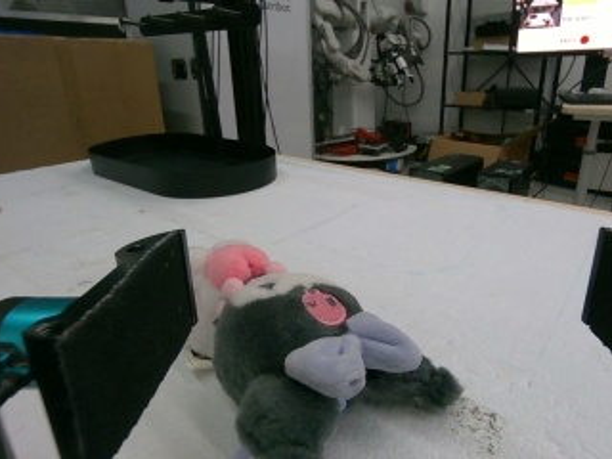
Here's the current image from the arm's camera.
### How far does point <243, 306> lie from the point of view of this shot, in metres? Digits only.
0.16

### How far does point <477, 121> lie from the point of view of this shot, in metres? Digits only.
3.00

### How far does point <310, 77> lie from the point of view of this shot, in metres? Digits only.
2.55

### How far does point <371, 178> lie from the point of view of this shot, in metres? Digits only.
0.50

### How far does point <104, 31> lie from the point of view of this shot, in metres? Digits only.
2.08

